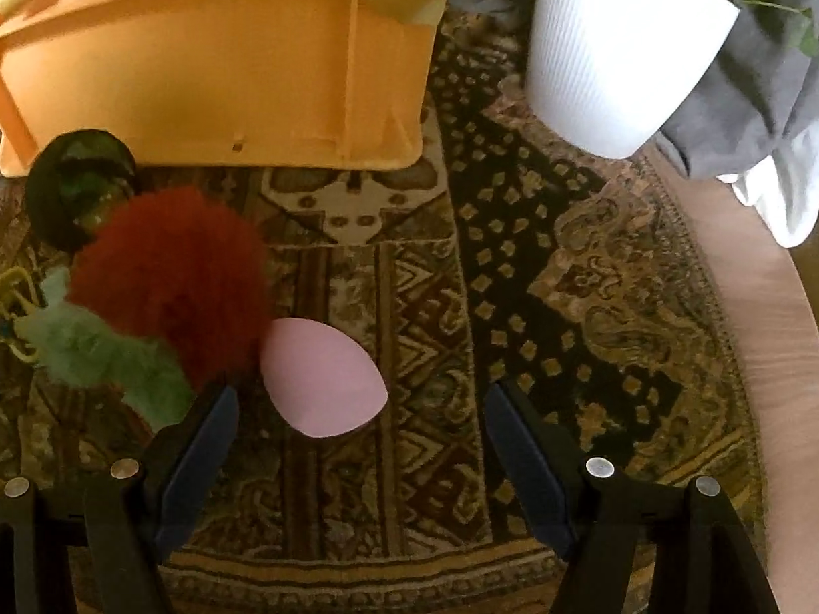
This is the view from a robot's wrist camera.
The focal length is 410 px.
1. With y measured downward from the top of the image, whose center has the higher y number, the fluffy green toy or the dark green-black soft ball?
the fluffy green toy
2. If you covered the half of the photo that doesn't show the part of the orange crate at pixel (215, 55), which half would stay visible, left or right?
left
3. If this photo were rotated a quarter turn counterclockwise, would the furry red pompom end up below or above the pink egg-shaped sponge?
below
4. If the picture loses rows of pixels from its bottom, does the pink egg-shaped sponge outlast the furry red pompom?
no
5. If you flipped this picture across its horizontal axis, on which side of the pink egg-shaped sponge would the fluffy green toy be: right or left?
left
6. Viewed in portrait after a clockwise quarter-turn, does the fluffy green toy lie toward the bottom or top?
top
